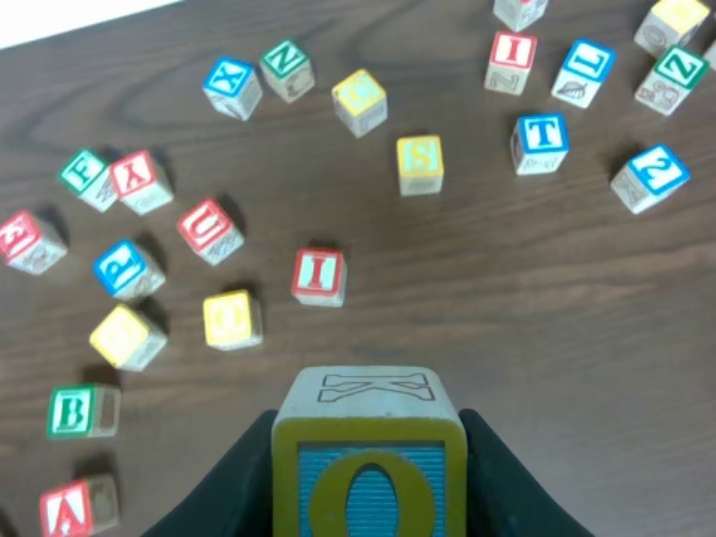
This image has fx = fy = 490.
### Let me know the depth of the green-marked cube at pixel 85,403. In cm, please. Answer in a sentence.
The green-marked cube at pixel 85,403 lies at roughly 30.4 cm from the camera.

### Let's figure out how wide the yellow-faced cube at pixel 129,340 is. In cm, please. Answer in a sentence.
From the image, the width of the yellow-faced cube at pixel 129,340 is estimated at 4.2 cm.

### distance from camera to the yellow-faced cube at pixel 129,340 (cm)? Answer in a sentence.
The yellow-faced cube at pixel 129,340 sits 31.4 cm from the camera.

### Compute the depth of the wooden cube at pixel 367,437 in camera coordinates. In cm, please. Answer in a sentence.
Measured from the camera, the wooden cube at pixel 367,437 is 7.5 cm away.

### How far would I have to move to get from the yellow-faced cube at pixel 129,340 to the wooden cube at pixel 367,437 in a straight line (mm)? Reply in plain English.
Straight-line distance, the yellow-faced cube at pixel 129,340 to the wooden cube at pixel 367,437: 284 mm.

